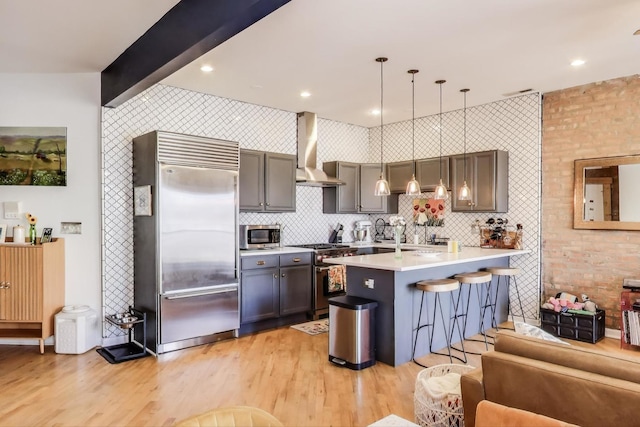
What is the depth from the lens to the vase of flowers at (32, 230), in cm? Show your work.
Opposite edges: (30, 213), (34, 244)
Actual size across the line of sight ≈ 32.8 cm
Apparent size = sqrt((34 - 30)^2 + (244 - 213)^2) = 31 px
Focal length ≈ 420 px
Depth = focal length * actual size / apparent size = 420 * 32.8 / 31 = 444.4 cm
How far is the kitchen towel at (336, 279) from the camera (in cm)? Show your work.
Opposite edges: (336, 265), (336, 291)
Actual size across the line of sight ≈ 38.0 cm
Apparent size = 291 - 265 = 26 px
Depth = focal length * actual size / apparent size = 420 * 38.0 / 26 = 613.8 cm
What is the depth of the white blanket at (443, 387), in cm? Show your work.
Opposite edges: (423, 388), (460, 383)
Actual size across the line of sight ≈ 24.2 cm
Apparent size = sqrt((460 - 423)^2 + (388 - 383)^2) = 37 px
Depth = focal length * actual size / apparent size = 420 * 24.2 / 37 = 274.7 cm
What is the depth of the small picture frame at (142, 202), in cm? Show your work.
Opposite edges: (142, 185), (142, 216)
Actual size across the line of sight ≈ 32.6 cm
Apparent size = 216 - 185 = 31 px
Depth = focal length * actual size / apparent size = 420 * 32.6 / 31 = 441.7 cm
